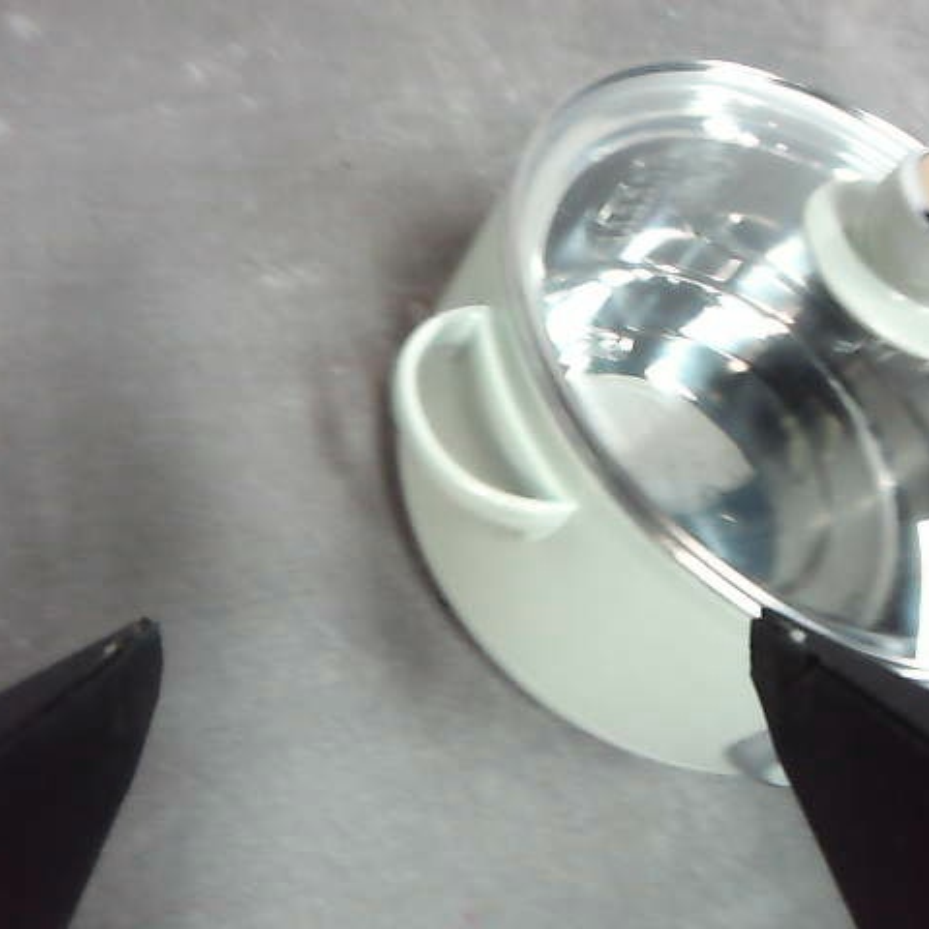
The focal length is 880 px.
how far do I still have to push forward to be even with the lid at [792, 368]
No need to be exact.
Approx. 11 inches.
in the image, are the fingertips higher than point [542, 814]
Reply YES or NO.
YES.
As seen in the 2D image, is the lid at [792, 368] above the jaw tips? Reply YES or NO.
YES.
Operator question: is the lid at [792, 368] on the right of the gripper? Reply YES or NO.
YES
